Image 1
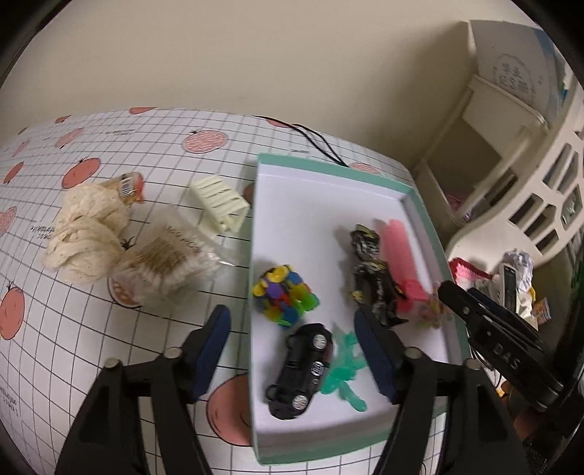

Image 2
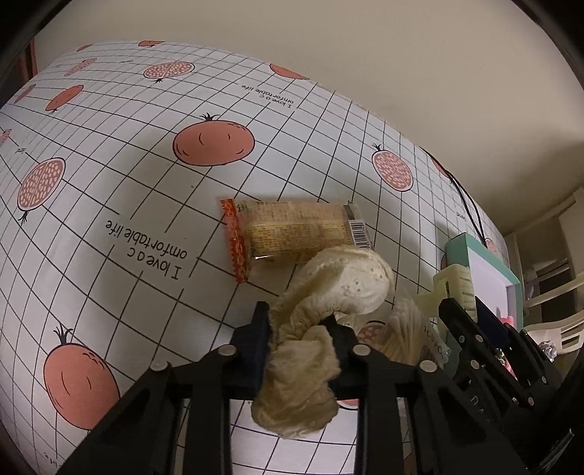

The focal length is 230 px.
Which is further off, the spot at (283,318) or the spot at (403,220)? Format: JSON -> {"estimate": "spot at (403,220)"}
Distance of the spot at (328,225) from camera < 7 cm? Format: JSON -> {"estimate": false}
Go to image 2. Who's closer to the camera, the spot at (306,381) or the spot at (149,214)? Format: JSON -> {"estimate": "spot at (306,381)"}
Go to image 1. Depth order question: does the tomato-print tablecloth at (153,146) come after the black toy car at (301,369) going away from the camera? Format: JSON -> {"estimate": true}
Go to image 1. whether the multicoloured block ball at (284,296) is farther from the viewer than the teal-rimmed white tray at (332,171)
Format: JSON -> {"estimate": false}
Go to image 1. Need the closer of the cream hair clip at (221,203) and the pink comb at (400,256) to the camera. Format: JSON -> {"estimate": "cream hair clip"}
